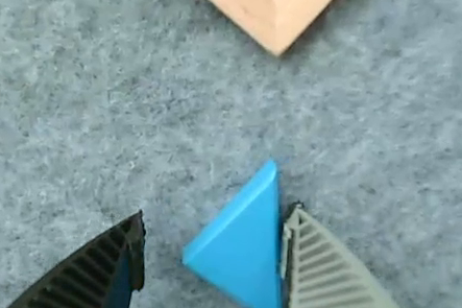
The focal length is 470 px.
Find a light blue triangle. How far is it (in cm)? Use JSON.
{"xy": [240, 246], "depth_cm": 11.8}
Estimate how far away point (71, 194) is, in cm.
12.5
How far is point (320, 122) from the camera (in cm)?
11.4
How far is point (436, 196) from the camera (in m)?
0.12
